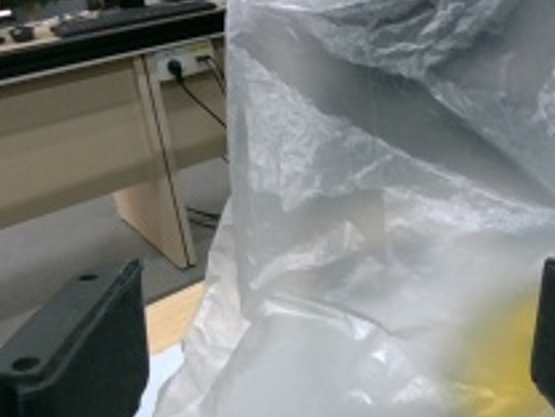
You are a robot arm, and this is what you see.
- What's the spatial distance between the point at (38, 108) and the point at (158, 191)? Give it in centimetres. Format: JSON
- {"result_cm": 45.6}
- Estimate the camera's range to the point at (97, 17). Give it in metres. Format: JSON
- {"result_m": 1.712}
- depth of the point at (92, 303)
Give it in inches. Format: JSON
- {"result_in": 3.3}
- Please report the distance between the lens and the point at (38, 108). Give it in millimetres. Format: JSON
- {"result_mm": 1476}
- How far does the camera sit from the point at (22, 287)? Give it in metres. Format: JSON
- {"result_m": 1.905}
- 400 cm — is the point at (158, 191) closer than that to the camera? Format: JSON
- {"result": true}
